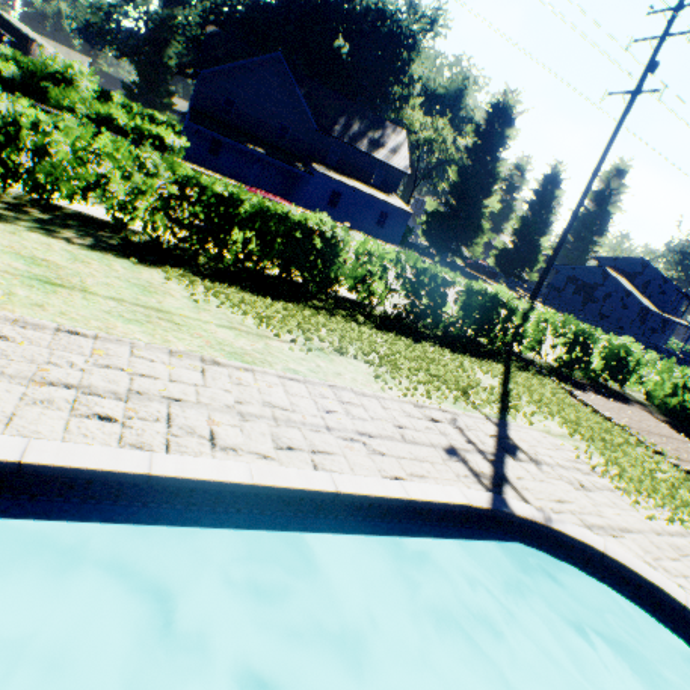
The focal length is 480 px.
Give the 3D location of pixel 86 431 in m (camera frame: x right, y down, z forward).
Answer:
(-2.12, 0.71, 4.28)

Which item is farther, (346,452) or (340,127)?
(340,127)

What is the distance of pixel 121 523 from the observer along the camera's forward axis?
4.16 metres

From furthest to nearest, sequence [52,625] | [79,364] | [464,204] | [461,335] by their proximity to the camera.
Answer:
[464,204] > [461,335] > [79,364] > [52,625]

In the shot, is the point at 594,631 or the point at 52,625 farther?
the point at 594,631

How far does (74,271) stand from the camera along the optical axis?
7644 millimetres

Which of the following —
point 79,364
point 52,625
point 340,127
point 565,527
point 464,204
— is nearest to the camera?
point 52,625

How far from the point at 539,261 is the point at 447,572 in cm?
5667

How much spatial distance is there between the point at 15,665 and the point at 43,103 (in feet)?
83.5

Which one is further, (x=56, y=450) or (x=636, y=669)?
(x=636, y=669)

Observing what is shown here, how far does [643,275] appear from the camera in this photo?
189 ft

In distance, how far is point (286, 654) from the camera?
545cm

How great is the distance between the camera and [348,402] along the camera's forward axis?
6.85 meters

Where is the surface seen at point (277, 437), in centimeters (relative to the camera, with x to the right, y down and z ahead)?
(-70, 98, 529)

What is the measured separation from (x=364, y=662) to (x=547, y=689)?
7.78 feet

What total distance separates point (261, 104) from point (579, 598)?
1785 inches

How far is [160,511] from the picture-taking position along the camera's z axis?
13.9 ft

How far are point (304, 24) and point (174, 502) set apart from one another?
62411 mm

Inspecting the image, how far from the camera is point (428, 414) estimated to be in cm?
758

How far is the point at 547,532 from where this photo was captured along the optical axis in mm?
5660

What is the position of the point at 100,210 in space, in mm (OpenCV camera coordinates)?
(-5469, -3060, 11502)

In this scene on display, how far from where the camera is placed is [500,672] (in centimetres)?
620

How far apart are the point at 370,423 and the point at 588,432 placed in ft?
19.7
